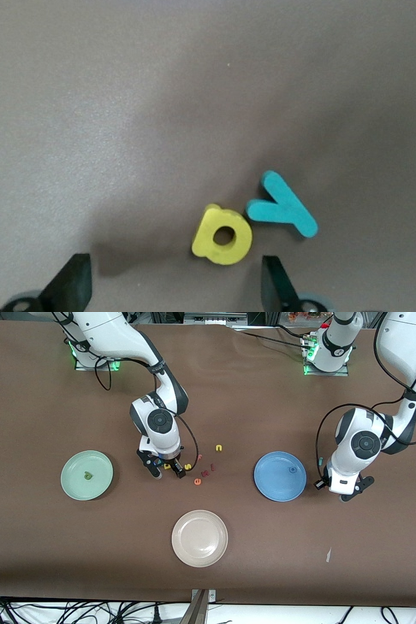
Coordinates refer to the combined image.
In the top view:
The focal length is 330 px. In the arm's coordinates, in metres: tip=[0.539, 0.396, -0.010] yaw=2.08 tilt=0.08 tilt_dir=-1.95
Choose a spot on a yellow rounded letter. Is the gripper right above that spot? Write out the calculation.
Yellow rounded letter: at (222, 236)
Going straight down, the gripper lands at: (179, 266)
Offset right in the picture ≈ 0.022 m
Offset up in the picture ≈ 0.016 m
Picture right, in the arm's axes = (cos(yaw), sin(yaw)) = (cos(2.08), sin(2.08)) = (-0.487, 0.873)
Picture up, in the arm's axes = (-sin(yaw), cos(yaw)) = (-0.873, -0.487)
Move = offset right × picture right + offset up × picture up = 0.022 × (-0.487, 0.873) + 0.016 × (-0.873, -0.487) = (-0.025, 0.011) m
New position = tip + move = (0.539, 0.396) + (-0.025, 0.011) = (0.514, 0.407) m
Length of the move = √((-0.025)² + 0.011²) = 0.027 m
Lined up (within 0.02 m)? 0.027 ≥ 0.02, so no
